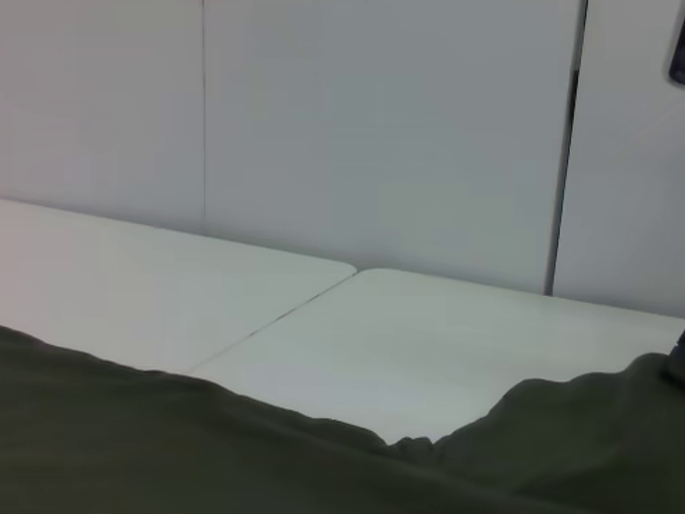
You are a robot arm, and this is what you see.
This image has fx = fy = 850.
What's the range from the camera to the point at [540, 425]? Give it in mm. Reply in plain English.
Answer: The distance between the lens and the point at [540, 425] is 498 mm.
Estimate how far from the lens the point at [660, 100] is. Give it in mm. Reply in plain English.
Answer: The estimated depth of the point at [660, 100] from the camera is 675 mm.
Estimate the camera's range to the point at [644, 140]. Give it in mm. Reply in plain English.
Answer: Seen from the camera, the point at [644, 140] lies at a depth of 686 mm.
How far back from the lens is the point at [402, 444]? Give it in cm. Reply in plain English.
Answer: The point at [402, 444] sits 47.4 cm from the camera.
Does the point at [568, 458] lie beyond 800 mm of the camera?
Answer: no
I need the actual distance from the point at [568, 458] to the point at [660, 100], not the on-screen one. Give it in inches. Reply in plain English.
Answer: Measured in 3D, the distance from the point at [568, 458] to the point at [660, 100] is 13.3 in.
